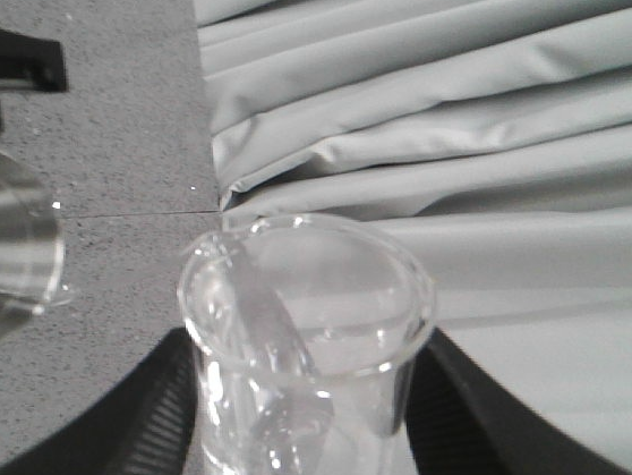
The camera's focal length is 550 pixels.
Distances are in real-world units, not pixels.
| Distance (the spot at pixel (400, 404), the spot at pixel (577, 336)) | 48.1 cm. |
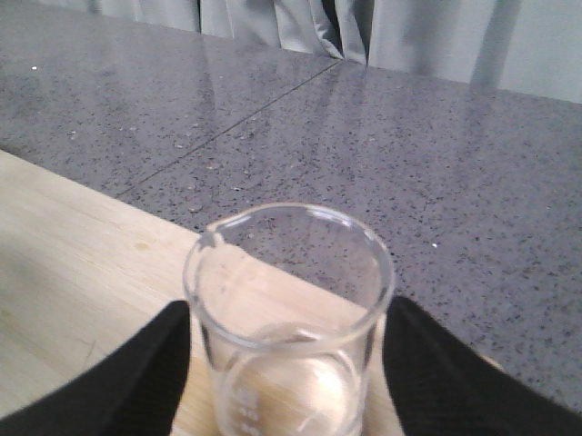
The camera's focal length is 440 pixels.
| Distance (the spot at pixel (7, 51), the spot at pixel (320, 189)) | 42.4 cm. |
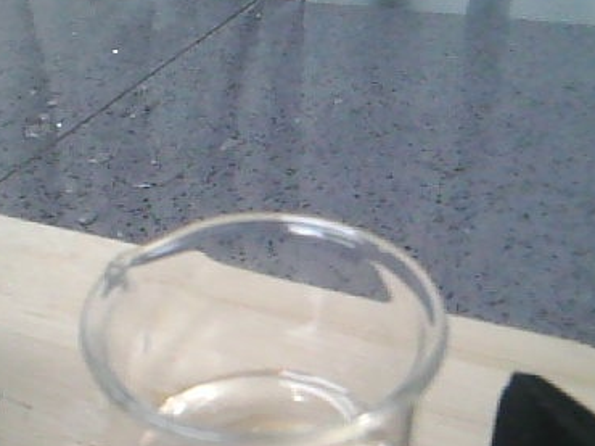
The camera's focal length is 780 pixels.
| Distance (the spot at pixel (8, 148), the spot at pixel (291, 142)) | 11.8 cm. |
